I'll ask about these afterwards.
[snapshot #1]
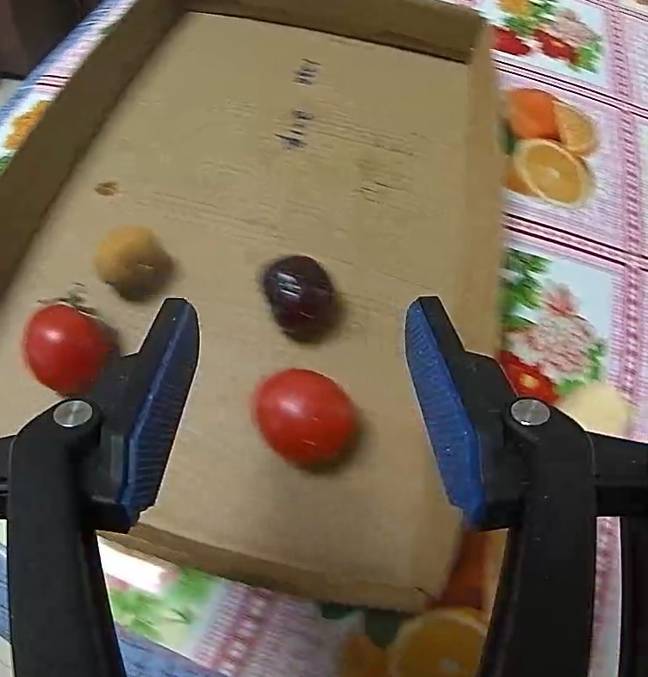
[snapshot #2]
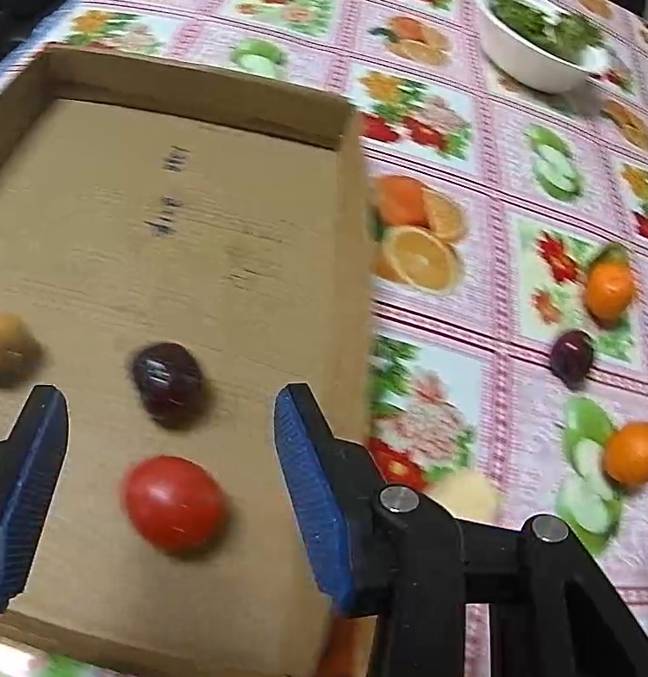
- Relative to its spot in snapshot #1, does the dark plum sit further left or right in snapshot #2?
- left
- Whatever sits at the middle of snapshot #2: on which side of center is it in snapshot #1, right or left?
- right
